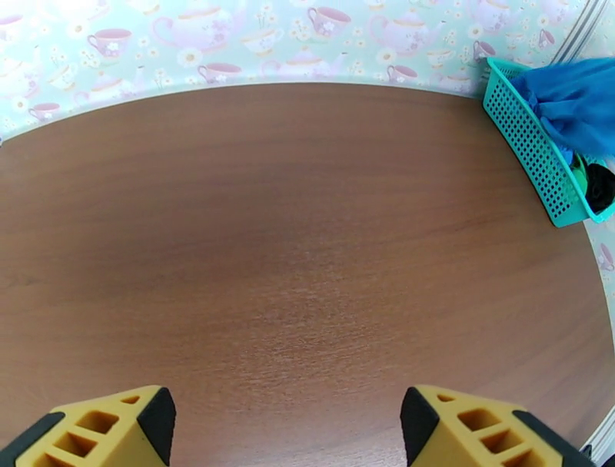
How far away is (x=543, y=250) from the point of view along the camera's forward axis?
393 millimetres

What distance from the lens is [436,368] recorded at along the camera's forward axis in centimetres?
30.5

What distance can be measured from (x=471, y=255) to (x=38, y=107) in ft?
2.295

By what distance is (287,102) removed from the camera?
0.428 metres

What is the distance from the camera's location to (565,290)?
36.9 centimetres

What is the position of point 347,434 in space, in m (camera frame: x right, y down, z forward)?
(0.051, 0.186, 0.270)

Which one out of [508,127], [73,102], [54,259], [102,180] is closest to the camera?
[54,259]

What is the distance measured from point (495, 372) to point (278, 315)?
0.899ft

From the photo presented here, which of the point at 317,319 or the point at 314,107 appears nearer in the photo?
the point at 317,319

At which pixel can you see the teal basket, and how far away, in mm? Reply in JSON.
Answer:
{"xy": [531, 146], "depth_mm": 412}

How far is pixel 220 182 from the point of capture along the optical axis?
1.191 feet

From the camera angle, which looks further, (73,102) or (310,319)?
(73,102)

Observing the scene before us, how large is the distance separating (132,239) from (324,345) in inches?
9.08

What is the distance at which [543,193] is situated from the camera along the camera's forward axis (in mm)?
421

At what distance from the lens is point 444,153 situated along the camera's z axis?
0.433 meters

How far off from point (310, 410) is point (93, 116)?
1.591 feet

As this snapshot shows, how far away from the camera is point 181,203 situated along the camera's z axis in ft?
1.137

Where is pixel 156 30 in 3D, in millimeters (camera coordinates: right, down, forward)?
(-191, -294, 338)
